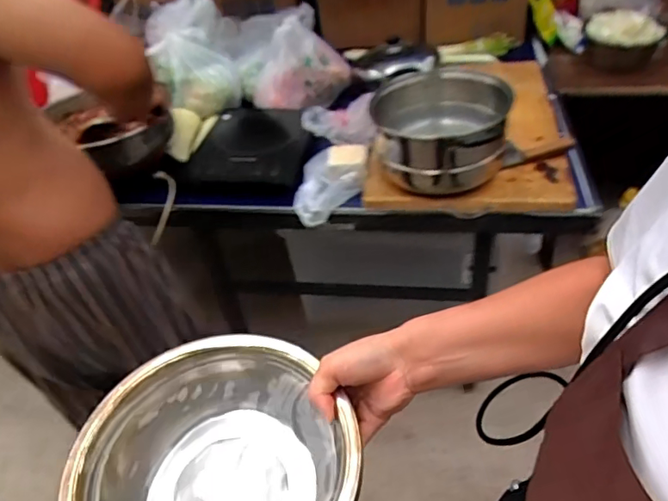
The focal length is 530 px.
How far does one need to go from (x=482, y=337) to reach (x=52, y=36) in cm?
61.3

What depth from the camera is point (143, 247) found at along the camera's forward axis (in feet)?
2.97

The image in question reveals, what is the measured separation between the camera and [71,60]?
26.65 inches

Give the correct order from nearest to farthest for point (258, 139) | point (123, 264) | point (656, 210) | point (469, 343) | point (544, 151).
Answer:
point (656, 210) < point (469, 343) < point (123, 264) < point (544, 151) < point (258, 139)

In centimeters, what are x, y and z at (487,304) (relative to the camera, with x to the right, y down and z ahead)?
(13.3, 4.7, 46.1)

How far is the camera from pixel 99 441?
1.457 feet

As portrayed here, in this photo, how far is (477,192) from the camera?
103.8cm

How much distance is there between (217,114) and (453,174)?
64.9 cm

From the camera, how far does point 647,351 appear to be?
249mm

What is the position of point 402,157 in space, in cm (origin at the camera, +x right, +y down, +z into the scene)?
(14.0, -19.1, 108.7)

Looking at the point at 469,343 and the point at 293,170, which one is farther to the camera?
the point at 293,170

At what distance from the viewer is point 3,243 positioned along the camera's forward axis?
760mm

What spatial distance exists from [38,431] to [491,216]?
1.39 m

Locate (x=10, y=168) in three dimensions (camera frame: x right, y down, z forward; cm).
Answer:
(-42.3, -10.7, 69.5)

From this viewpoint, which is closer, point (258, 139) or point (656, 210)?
point (656, 210)

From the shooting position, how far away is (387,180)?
42.30 inches

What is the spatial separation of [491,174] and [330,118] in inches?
14.23

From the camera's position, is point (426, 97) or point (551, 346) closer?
point (551, 346)

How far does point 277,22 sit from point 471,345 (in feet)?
3.85

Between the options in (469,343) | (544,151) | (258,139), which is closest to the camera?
(469,343)

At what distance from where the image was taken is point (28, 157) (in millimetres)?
707

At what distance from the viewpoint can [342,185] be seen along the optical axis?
1117 millimetres

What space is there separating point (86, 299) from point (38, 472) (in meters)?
0.88
